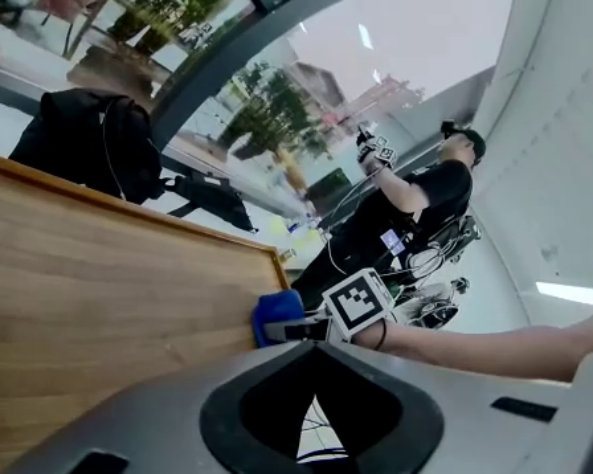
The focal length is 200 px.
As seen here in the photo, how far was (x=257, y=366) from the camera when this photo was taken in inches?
2.90

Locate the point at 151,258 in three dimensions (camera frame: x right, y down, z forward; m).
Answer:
(-0.176, 0.025, 0.215)

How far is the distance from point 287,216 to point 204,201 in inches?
31.04

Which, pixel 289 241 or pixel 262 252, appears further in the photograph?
pixel 289 241

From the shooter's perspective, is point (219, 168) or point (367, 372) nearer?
point (367, 372)

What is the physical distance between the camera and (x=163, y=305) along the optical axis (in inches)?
7.91

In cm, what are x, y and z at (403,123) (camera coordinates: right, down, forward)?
(76.1, -83.5, 124.1)

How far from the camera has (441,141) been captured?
4.952 ft

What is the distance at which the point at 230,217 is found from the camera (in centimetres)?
86.5

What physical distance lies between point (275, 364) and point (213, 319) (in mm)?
207

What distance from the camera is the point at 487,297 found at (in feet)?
7.410

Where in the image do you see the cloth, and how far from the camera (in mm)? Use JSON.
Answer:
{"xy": [275, 315], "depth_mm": 299}

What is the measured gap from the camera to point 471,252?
2.488 metres

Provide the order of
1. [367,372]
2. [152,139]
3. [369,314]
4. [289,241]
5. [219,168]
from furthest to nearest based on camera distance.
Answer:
[289,241] → [219,168] → [152,139] → [369,314] → [367,372]

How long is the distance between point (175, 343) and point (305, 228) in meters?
1.205

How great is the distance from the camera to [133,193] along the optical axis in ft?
1.587

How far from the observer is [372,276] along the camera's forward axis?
0.249 meters

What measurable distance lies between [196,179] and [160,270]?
62.3 cm
